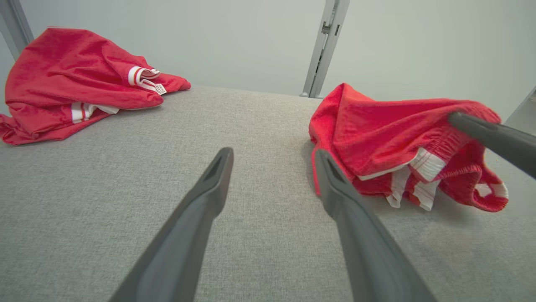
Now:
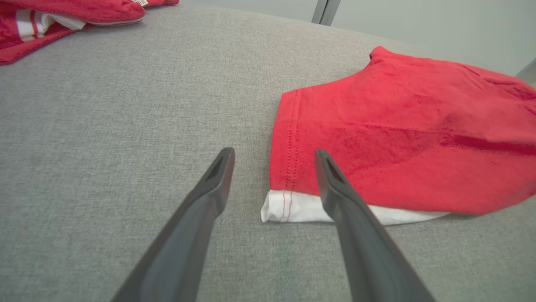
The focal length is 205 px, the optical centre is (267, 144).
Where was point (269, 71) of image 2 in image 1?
[252, 142]
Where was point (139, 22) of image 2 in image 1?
[158, 107]
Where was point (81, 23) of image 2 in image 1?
[116, 109]
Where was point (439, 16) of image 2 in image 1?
[416, 80]
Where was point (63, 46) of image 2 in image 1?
[102, 126]
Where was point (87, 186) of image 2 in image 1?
[109, 232]
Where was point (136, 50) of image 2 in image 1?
[154, 129]
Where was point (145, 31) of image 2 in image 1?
[162, 113]
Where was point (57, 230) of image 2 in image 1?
[86, 263]
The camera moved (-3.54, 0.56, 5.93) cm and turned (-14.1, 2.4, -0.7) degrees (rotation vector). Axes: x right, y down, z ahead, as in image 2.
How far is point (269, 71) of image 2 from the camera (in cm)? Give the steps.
In image 1: (252, 142)
Lens distortion: small
With the camera's turn undone = (252, 142) rotated by (14.1, -2.4, 0.7) degrees = (243, 90)
Parallax in x = 243 - 269 = -26 px
Pixels from centre = 243 - 267 = -24 px
Depth = (focal length · move right - pixels from centre · move ahead) / parallax = (205 · (-3.54) - (-24) · 5.93) / (-26) = (-725.7 - (-142.32)) / (-26) = -583.38 / (-26) = 22.4 cm
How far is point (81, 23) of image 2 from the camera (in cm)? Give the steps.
In image 1: (116, 109)
Lens distortion: too large to triangulate
Depth by eye ≈ 20.5 cm
